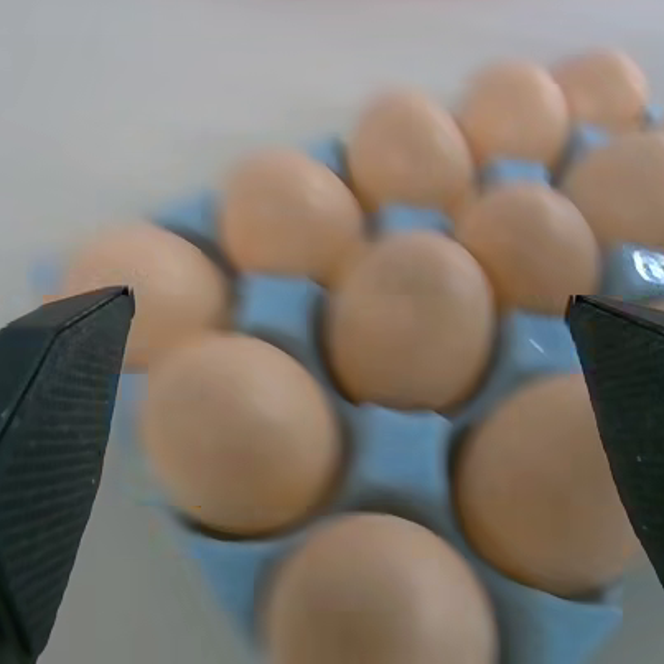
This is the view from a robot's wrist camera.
| gripper opening for the corner eggs @ (236, 430) | 0.036 m |
| camera depth of the corner eggs @ (236, 430) | 0.115 m |
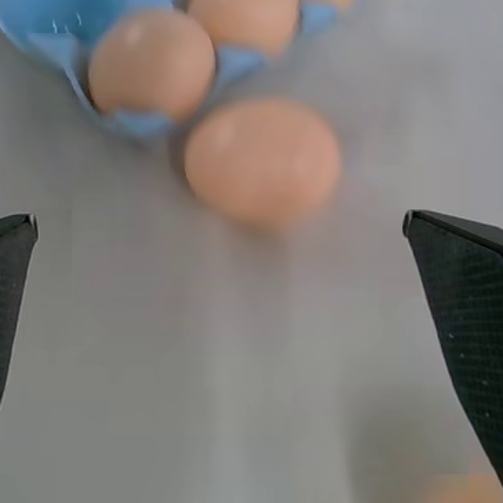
| gripper opening for the egg @ (262, 159) | 0.055 m |
| camera depth of the egg @ (262, 159) | 0.186 m |
